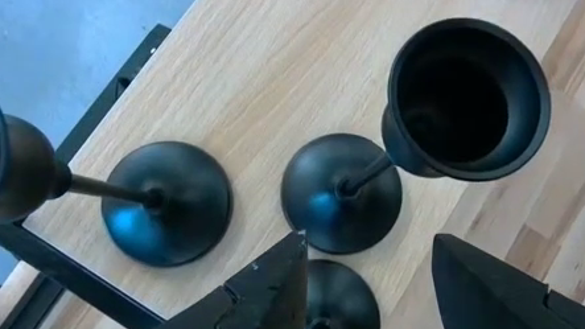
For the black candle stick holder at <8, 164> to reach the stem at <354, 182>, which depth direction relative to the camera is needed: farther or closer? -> farther
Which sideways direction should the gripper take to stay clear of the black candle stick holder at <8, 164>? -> right
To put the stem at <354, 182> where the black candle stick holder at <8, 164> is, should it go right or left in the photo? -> left
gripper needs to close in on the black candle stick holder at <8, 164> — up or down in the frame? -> up
